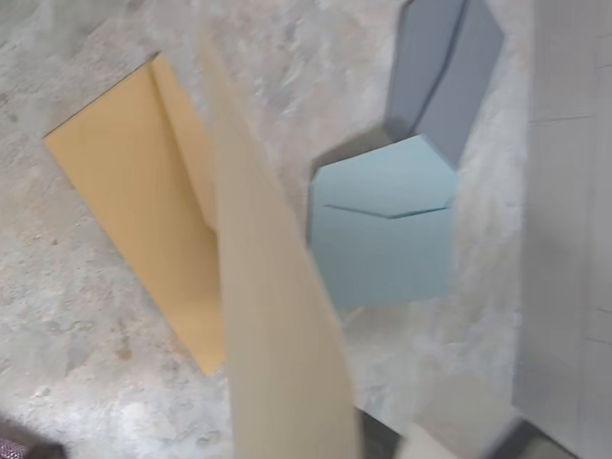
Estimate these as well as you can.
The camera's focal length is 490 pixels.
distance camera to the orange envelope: 33 centimeters
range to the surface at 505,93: 64 centimeters
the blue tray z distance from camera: blue tray not found
